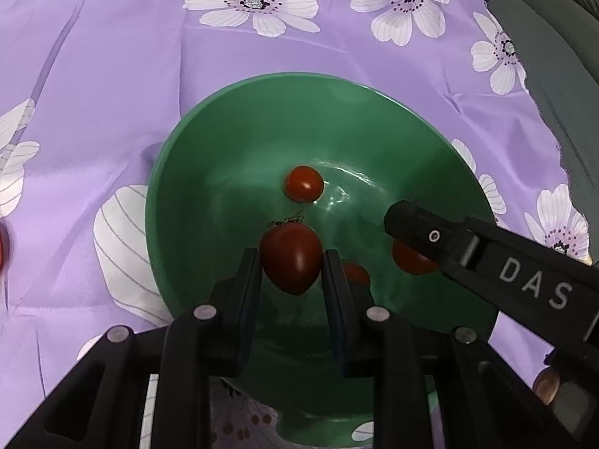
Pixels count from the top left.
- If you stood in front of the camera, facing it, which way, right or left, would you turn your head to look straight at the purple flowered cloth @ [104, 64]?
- right
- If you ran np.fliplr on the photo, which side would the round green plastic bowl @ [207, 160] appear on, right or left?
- right
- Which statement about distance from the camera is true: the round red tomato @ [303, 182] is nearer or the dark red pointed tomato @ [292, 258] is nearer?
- the dark red pointed tomato is nearer
